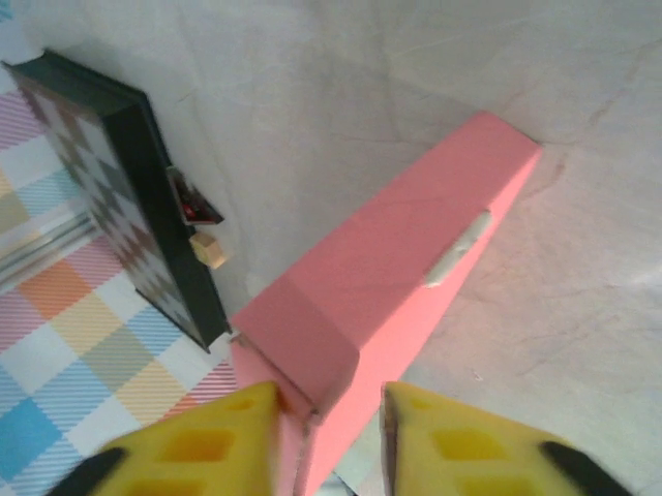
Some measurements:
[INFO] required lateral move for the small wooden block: left
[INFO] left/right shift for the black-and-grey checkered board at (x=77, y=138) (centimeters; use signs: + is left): +23.5
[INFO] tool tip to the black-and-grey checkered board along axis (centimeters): 31.3
